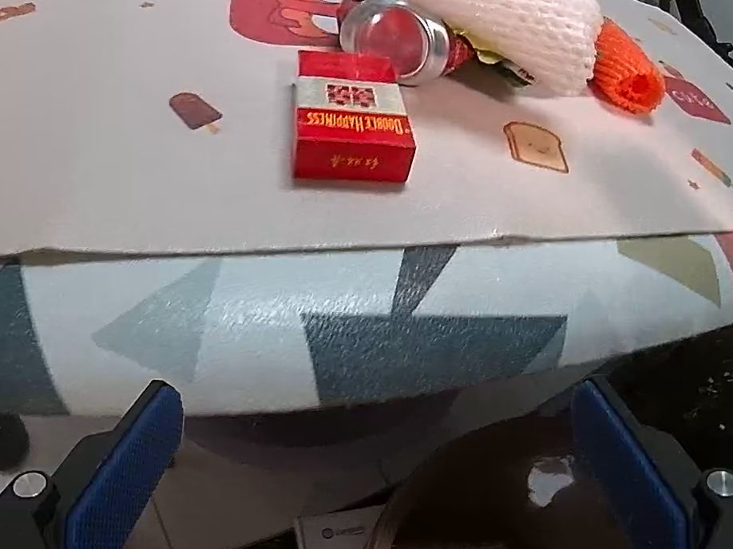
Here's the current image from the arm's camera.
teleop here, will the red Double Happiness cigarette box at pixel (352,120) fit between the pads at 3.6 inches open? Answer yes or no.
Answer:
yes
